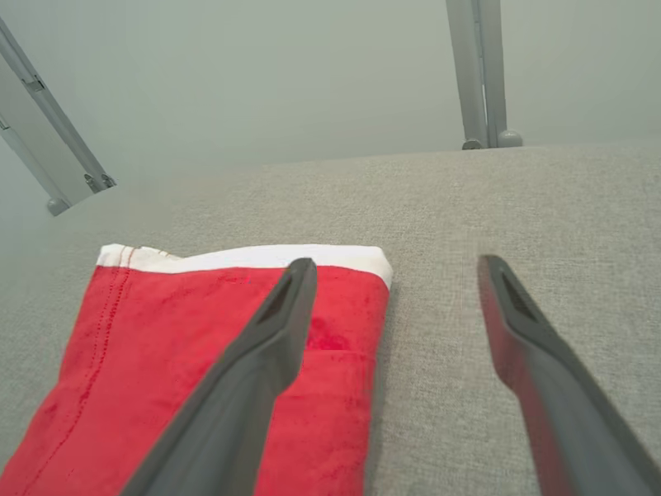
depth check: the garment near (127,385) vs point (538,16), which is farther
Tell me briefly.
Of the garment near (127,385) and point (538,16), the more remote from the camera is point (538,16).
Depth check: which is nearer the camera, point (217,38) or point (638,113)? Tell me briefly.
Between point (217,38) and point (638,113), the lens is nearest to point (638,113).
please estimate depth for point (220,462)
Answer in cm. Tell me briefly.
The distance from the camera to point (220,462) is 6.5 centimetres.
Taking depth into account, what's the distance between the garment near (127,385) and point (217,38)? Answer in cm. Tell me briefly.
Measured in 3D, the distance from the garment near (127,385) to point (217,38) is 68.9 centimetres.
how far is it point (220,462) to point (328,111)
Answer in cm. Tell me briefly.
Straight-line distance, point (220,462) to point (328,111): 73.7 centimetres.
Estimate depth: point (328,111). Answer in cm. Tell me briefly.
Point (328,111) lies at roughly 74.6 centimetres from the camera.
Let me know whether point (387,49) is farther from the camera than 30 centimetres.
yep
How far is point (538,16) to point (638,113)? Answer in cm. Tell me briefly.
Taking depth into account, point (538,16) and point (638,113) are 20.7 centimetres apart.
